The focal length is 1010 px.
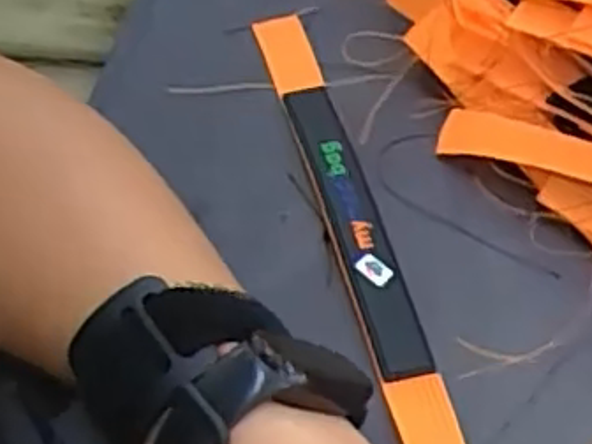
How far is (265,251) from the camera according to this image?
35.6cm

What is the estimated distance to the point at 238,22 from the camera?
0.44m

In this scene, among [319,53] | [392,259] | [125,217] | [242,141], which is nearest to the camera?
[125,217]

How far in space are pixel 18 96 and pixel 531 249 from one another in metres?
0.18

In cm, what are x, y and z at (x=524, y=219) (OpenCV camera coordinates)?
(8.3, -0.1, 36.5)

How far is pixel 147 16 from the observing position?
1.449 ft

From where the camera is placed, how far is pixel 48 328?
1.000ft

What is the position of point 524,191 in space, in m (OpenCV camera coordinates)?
(0.084, -0.011, 0.372)

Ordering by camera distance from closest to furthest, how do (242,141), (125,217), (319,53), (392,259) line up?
(125,217), (392,259), (242,141), (319,53)

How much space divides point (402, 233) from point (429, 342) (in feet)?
0.15

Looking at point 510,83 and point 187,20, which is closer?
point 510,83

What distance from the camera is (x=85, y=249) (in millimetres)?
300

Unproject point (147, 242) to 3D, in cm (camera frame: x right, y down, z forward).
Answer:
(-4.4, 0.6, 29.8)

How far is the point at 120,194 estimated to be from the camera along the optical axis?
302 mm

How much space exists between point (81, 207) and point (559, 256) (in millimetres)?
167

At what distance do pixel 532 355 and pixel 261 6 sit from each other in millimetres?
200

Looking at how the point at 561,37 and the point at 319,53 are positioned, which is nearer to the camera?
the point at 561,37

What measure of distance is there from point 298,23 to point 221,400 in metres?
0.24

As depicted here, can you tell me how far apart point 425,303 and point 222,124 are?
0.367 feet

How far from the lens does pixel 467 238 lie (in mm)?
364

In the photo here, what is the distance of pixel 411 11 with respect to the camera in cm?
41.7

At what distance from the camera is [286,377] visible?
0.24 m
